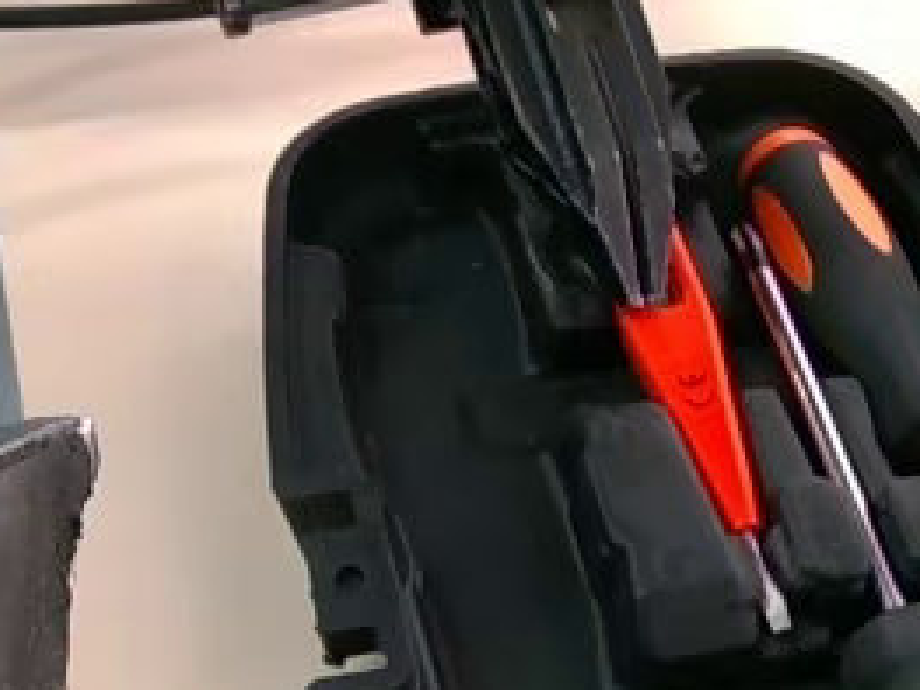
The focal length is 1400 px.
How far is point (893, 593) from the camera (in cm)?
22.9
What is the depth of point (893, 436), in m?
0.251
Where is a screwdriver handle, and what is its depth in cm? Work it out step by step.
Location: (851, 288)
Edges: (800, 318), (904, 260)
Apparent size = sqrt((904 - 800)**2 + (318 - 260)**2) = 119 px
Actual size ~ 2.3 cm
Distance = focal length * actual size / apparent size = 1400 * 2.3 / 119 = 27.1 cm
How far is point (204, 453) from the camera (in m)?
0.279
